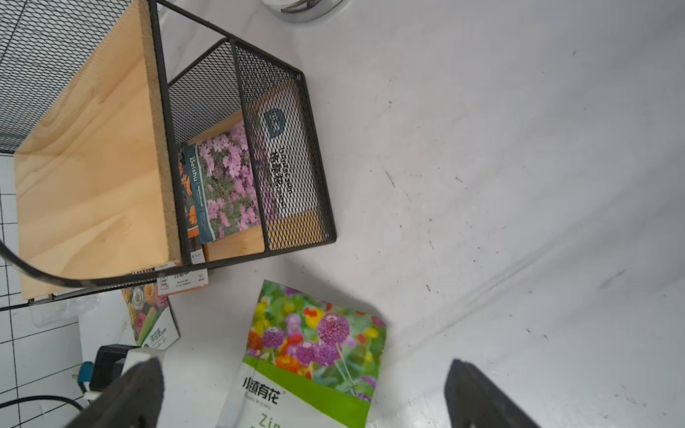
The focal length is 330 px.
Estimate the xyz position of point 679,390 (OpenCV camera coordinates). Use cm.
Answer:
(17.9, 8.7, 20.6)

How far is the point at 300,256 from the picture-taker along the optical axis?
332mm

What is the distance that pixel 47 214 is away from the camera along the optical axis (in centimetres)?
25.9

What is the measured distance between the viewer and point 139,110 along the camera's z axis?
0.177m

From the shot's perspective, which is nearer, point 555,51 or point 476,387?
point 476,387

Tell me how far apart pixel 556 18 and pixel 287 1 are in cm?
21.5

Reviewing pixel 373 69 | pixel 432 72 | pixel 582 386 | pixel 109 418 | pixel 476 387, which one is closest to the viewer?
pixel 109 418

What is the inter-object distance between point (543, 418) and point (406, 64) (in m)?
0.250

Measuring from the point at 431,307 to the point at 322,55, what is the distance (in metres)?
0.228

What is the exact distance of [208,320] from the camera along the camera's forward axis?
0.411 metres

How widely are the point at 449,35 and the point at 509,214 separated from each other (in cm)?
12.9

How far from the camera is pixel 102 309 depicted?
0.575m

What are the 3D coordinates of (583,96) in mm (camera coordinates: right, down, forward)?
(146, -68, 216)

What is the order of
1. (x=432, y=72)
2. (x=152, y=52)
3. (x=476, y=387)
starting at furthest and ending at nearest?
(x=432, y=72), (x=152, y=52), (x=476, y=387)

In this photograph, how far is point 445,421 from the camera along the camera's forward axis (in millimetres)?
265

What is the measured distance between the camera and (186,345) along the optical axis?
0.438 m

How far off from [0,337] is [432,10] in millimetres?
871

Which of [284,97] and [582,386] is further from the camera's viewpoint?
[284,97]

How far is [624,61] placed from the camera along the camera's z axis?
20.7 cm

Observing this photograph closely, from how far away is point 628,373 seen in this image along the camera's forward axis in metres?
0.216

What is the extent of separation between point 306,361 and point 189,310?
241mm

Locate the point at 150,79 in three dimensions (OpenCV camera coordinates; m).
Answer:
(-0.110, -0.072, 0.174)

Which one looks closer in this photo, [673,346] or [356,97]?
[673,346]
